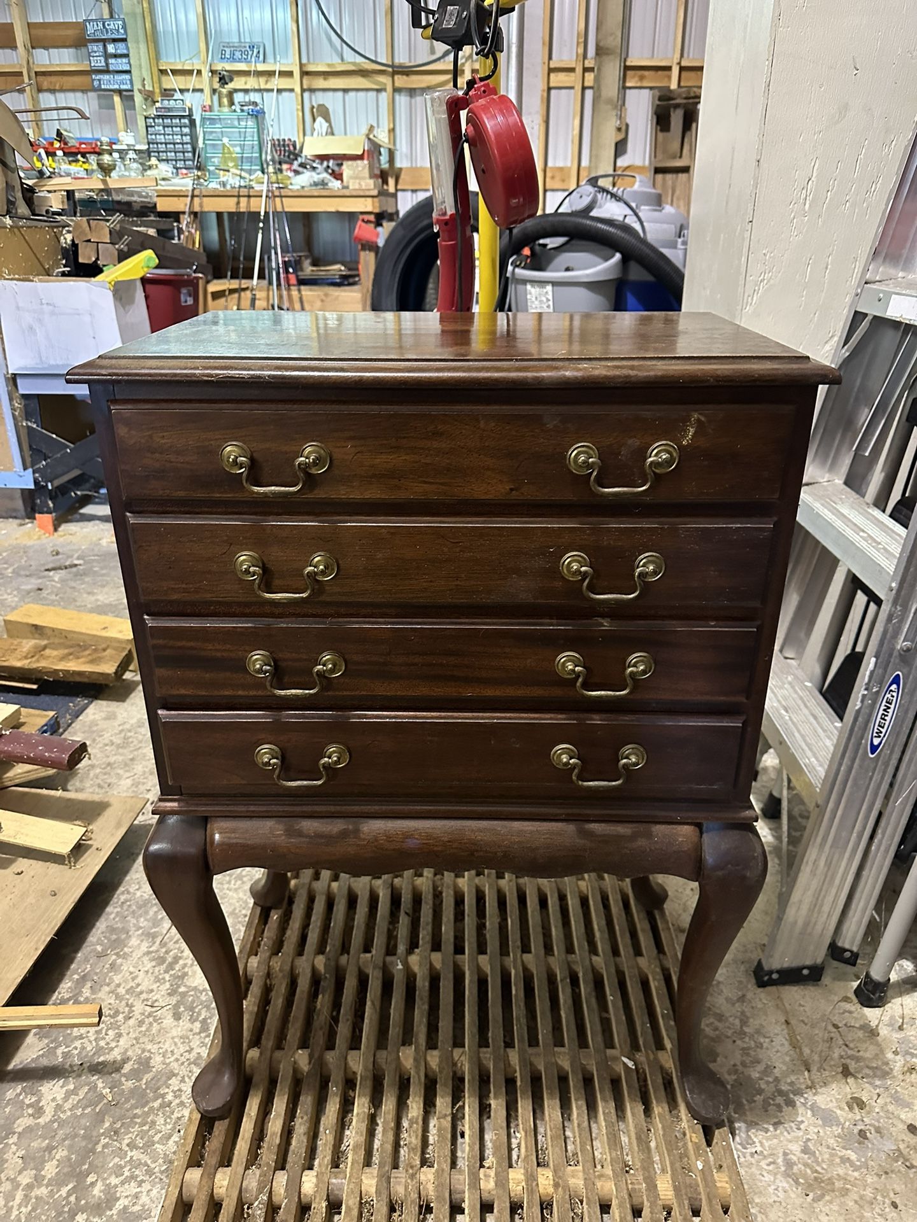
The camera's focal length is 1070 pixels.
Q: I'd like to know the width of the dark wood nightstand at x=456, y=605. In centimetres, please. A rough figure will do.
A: About 56 cm
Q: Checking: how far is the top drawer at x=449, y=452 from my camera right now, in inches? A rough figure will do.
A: About 34 in
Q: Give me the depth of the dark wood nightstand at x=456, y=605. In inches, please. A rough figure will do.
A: About 36 in
